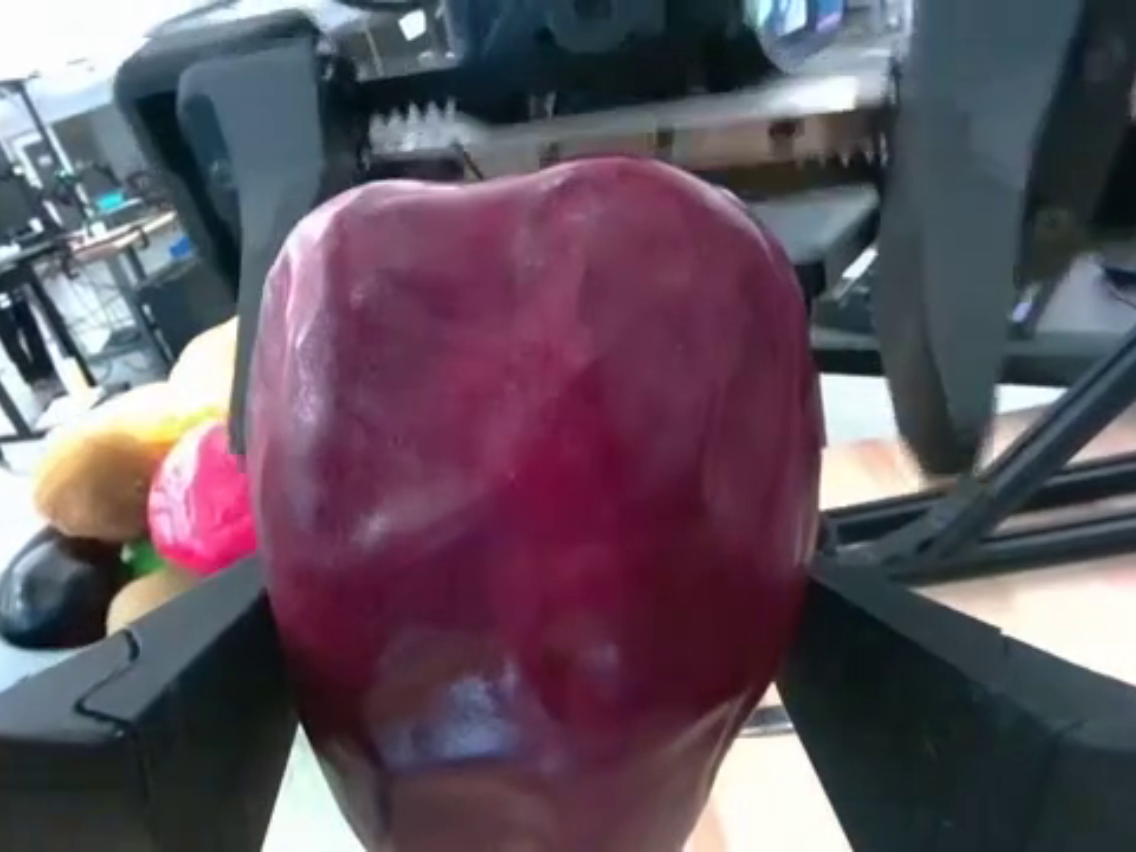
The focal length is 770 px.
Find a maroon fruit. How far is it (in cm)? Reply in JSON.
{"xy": [536, 446], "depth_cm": 6.3}
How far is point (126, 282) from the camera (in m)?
4.219
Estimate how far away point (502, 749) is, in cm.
6.7
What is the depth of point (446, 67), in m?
0.140
